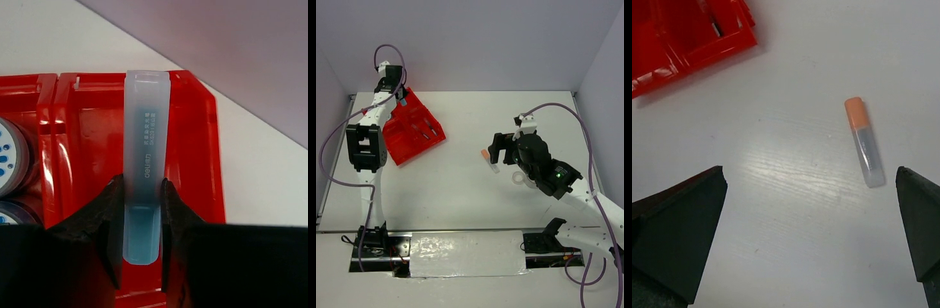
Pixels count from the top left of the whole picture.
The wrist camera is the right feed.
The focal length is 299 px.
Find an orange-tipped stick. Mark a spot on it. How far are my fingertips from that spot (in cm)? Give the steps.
Where the fingertips would meet: pixel (809, 174), depth ~ 14.9 cm
Orange-tipped stick: pixel (864, 142), depth ~ 38.3 cm
Ahead = object depth - fingertip depth = 38.3 - 14.9 = 23.4 cm
Right of the fingertips ~ 6.1 cm
Down from the fingertips ~ -1.1 cm
Straight-line distance = sqrt(ahead**2 + right**2 + down**2) = sqrt(23.4**2 + 6.1**2 + (-1.1)**2) = 24.2 cm
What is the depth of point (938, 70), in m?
0.393
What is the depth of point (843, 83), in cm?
41.9
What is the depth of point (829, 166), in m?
0.392
